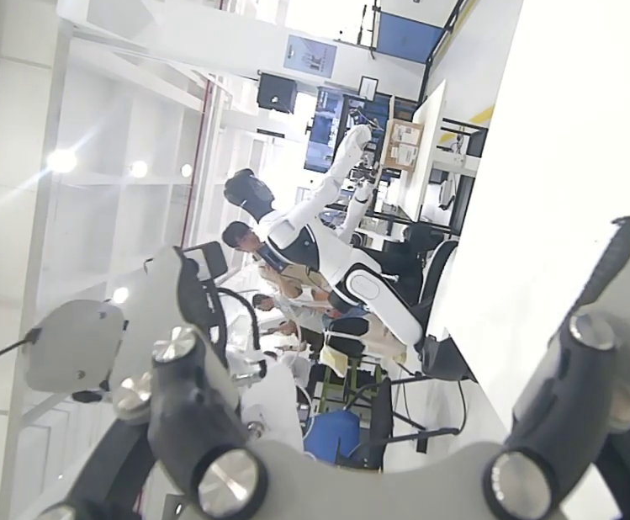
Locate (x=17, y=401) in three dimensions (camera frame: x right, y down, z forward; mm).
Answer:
(-2506, 1205, 4253)

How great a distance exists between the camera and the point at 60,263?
4.417 metres

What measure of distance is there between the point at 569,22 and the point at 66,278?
494.7 cm

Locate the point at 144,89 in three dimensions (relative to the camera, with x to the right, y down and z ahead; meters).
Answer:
(-1.825, -1.953, 4.617)

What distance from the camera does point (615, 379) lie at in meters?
0.063

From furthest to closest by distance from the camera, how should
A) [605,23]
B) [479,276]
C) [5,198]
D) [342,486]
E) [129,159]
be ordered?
[129,159]
[5,198]
[479,276]
[605,23]
[342,486]

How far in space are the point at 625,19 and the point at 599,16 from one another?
5.0cm

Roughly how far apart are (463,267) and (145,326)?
563 mm

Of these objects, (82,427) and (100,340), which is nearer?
(100,340)

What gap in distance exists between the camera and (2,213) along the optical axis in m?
3.869

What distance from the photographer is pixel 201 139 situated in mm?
5301

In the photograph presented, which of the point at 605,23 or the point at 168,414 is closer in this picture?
the point at 168,414

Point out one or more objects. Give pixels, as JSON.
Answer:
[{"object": "tie", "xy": [1, 354]}]

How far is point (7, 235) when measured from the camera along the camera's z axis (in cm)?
390.8

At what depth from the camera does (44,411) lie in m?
4.675

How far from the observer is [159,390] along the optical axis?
86 mm

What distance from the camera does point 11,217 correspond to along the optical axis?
12.705ft

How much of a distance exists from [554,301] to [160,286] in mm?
318
